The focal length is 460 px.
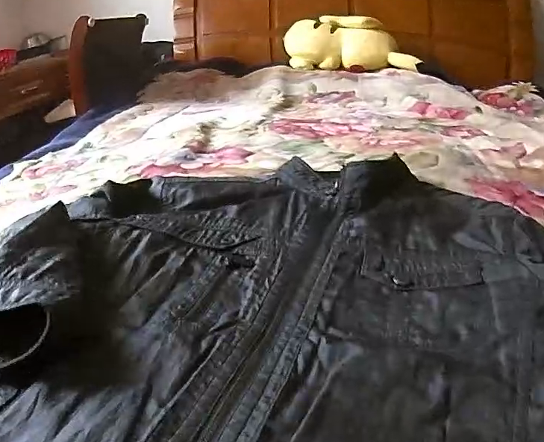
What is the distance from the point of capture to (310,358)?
12.03 inches

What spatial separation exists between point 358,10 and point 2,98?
134.9 centimetres

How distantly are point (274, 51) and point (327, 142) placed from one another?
1033 mm

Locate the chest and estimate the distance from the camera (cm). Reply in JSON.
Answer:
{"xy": [13, 318], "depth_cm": 31.5}

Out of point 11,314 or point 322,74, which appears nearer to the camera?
point 11,314

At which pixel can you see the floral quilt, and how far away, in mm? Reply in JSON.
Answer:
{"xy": [476, 139], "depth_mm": 916}

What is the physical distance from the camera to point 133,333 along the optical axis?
336 millimetres

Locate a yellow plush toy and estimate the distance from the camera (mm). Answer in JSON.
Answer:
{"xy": [342, 42], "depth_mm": 1515}

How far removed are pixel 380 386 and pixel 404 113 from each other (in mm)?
1031

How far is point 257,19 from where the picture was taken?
5.801 ft

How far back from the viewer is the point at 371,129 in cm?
101.3

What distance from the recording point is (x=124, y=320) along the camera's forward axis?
0.352 m

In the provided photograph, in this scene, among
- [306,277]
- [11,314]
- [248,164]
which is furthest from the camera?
[248,164]

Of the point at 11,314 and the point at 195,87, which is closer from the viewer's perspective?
the point at 11,314

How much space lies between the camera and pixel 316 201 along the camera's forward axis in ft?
1.799

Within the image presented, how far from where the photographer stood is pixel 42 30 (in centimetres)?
200.6

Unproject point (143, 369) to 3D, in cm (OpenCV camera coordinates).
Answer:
(-8.7, 9.8, 29.5)

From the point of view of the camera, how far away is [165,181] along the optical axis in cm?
59.8

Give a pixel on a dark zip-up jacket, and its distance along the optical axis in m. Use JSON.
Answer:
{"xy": [349, 348], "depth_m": 0.315}

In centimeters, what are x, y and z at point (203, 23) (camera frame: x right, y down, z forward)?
(-26.1, -84.0, 181.7)

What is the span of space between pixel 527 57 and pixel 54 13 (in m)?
2.072
